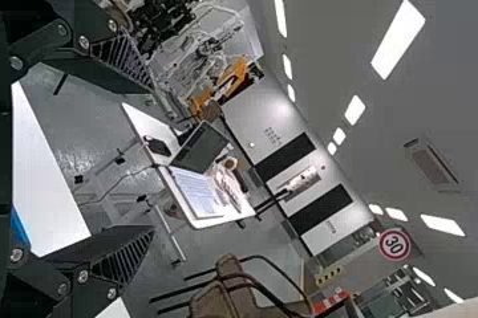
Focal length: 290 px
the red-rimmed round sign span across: 0.47 m
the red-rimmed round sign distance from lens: 4.33 m
